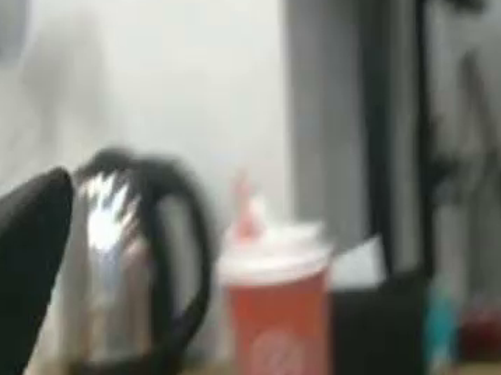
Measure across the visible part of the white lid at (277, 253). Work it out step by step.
Real size ≈ 8.0 cm
Endpoints: (221, 253), (332, 253)
Size in pixels = 332 - 221 = 111 px
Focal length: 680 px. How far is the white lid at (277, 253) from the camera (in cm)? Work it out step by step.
Distance from the camera = focal length * real size / size in pixels = 680 * 8.0 / 111 = 49.0 cm
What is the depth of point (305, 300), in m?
0.478
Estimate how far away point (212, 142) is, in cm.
94.8
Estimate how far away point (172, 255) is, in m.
0.922
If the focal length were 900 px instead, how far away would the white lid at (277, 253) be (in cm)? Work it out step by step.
Distance from the camera = focal length * real size / size in pixels = 900 * 8.0 / 111 = 64.9 cm
